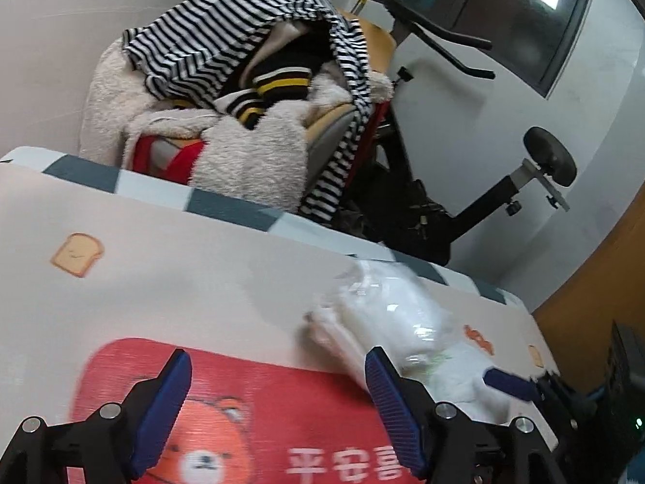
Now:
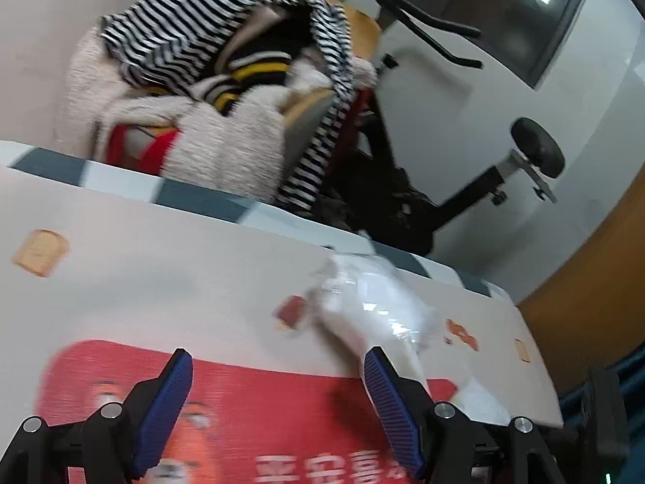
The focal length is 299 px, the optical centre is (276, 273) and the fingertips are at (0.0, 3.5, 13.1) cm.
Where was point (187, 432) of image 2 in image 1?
[222, 425]
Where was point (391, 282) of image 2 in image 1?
[411, 287]
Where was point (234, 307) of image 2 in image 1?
[263, 309]
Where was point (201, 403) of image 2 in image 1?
[236, 398]
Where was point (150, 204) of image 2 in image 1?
[182, 212]
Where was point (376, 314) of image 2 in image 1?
[397, 315]
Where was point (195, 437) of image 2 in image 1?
[229, 430]
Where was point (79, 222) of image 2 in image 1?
[114, 227]
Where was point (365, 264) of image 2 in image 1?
[387, 269]
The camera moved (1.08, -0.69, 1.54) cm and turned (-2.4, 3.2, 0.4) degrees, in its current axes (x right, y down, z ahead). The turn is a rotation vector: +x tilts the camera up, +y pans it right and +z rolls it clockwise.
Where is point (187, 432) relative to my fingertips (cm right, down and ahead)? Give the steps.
Match in image 1: (222, 425)
Lens distortion: too large to triangulate
Estimated depth: about 15.9 cm
Right of the camera: about -5.4 cm
Down from the camera: about 9.8 cm
Offset = (right, down, depth) - fingertips = (-5.4, 9.8, 15.9) - (0.0, 3.5, 13.1) = (-5.4, 6.3, 2.8) cm
Between the fingers? no
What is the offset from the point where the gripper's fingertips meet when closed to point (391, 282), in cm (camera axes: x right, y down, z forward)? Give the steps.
Match in image 1: (411, 287)
Lens distortion: too large to triangulate
Estimated depth: about 22.5 cm
Right of the camera: about 9.1 cm
Down from the camera: about 0.8 cm
Offset = (right, down, depth) - fingertips = (9.1, 0.8, 22.5) - (0.0, 3.5, 13.1) = (9.1, -2.7, 9.4) cm
Between the fingers? no
